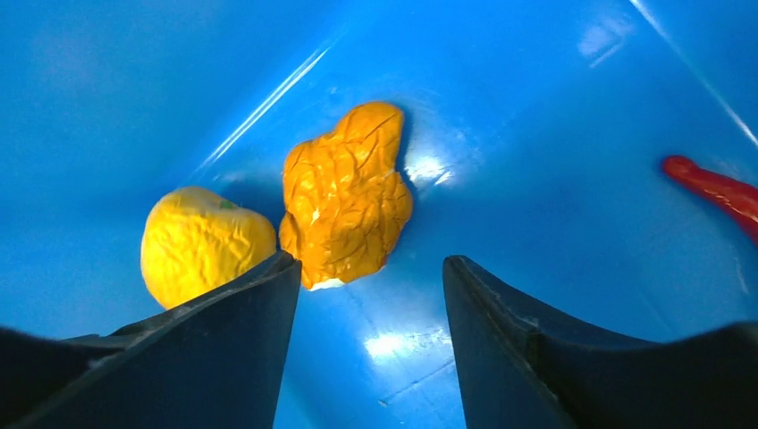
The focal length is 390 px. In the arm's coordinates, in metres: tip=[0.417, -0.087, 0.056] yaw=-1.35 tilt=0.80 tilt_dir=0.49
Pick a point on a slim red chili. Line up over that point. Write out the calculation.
Slim red chili: pixel (725, 191)
Going straight down, the gripper lands at: (382, 249)
Error right in the picture ~ 0.129 m
Error up in the picture ~ 0.028 m
Picture right, in the arm's axes = (cos(yaw), sin(yaw)) = (cos(-1.35), sin(-1.35)) = (0.219, -0.976)
Picture up, in the arm's axes = (-sin(yaw), cos(yaw)) = (0.976, 0.219)
Move = error right * picture right + error up * picture up = 0.129 * (0.219, -0.976) + 0.028 * (0.976, 0.219) = (0.056, -0.120) m
Goal = tip + move = (0.417, -0.087) + (0.056, -0.120) = (0.473, -0.207) m
Distance to move = sqrt(0.056**2 + (-0.120)**2) = 0.132 m
Lined up to begin with (within 0.02 m)? 0.132 >= 0.02, so no
